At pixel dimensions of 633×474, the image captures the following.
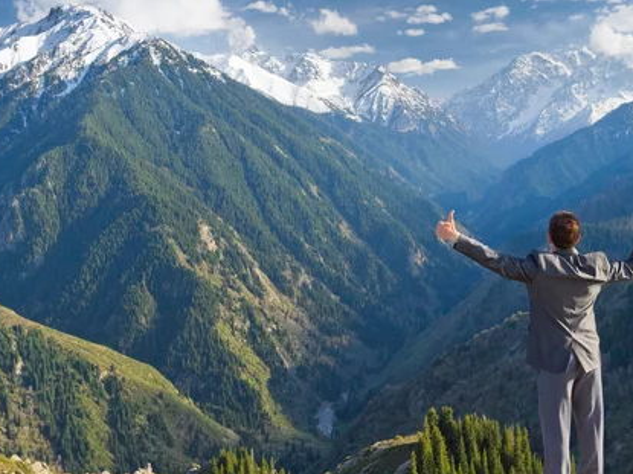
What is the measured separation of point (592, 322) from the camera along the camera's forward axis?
50.4ft

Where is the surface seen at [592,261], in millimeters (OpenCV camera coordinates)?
(6161, 549, 14912)

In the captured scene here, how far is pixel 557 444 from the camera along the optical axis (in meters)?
15.5

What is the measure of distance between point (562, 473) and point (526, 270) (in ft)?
17.1

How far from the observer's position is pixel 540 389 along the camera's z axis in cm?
1549

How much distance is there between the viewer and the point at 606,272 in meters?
15.1

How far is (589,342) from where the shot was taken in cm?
1521

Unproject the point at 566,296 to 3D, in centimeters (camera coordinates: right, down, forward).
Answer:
(553, 132, 1477)

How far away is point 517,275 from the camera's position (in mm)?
14581

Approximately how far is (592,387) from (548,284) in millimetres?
2903

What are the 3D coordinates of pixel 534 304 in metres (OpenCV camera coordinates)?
(4.99, 1.55, 15.32)

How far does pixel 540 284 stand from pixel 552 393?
8.61 feet

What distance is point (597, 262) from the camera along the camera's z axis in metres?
15.0

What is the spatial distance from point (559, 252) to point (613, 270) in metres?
1.38

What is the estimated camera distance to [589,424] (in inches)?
625

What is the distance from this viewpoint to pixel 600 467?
1609 centimetres
